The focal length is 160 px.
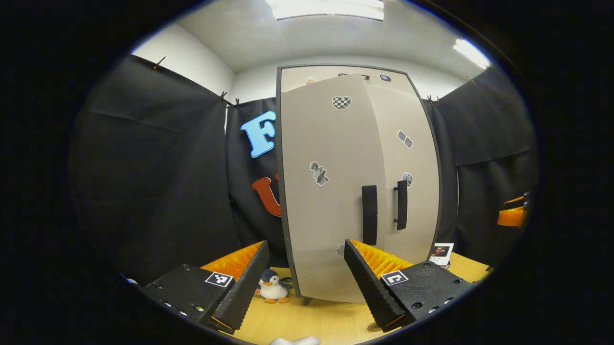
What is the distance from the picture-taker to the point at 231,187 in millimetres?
976

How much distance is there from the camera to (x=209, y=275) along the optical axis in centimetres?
5.8

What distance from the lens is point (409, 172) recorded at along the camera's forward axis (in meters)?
0.379

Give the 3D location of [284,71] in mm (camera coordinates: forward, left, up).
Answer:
(426, 80, 394)

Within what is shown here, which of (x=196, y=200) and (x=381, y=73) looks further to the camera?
(x=196, y=200)

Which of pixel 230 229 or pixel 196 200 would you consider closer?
pixel 196 200

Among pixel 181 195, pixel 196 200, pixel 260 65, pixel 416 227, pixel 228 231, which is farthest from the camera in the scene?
pixel 260 65

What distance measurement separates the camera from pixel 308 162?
1.278ft

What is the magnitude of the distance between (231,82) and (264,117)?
39.46 inches

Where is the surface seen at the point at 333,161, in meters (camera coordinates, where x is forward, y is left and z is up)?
(0.363, -0.062, 0.030)

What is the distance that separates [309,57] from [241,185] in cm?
172.7

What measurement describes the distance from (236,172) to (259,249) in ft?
3.187

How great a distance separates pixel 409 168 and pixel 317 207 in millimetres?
293

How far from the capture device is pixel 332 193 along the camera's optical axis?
36.9 cm

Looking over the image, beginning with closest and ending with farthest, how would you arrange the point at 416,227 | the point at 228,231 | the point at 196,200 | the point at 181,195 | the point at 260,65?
1. the point at 416,227
2. the point at 181,195
3. the point at 196,200
4. the point at 228,231
5. the point at 260,65

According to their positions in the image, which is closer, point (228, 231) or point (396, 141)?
point (396, 141)

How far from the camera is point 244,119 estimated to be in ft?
3.329

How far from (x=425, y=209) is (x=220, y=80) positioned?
1.953 metres

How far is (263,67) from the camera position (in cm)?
136.6

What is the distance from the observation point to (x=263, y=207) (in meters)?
0.989

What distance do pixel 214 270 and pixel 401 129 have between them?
1.692ft

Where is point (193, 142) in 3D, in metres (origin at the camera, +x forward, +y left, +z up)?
(0.670, 0.625, 0.190)

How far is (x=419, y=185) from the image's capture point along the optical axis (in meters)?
0.376
